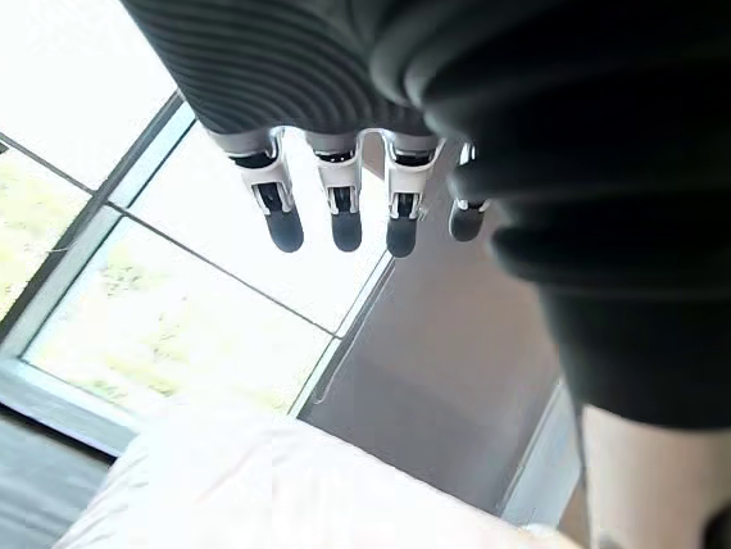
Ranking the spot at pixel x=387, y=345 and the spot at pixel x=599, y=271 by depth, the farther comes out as the spot at pixel x=387, y=345.
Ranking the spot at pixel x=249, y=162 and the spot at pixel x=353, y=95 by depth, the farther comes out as the spot at pixel x=249, y=162.
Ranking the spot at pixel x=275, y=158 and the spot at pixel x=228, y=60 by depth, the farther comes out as the spot at pixel x=275, y=158.
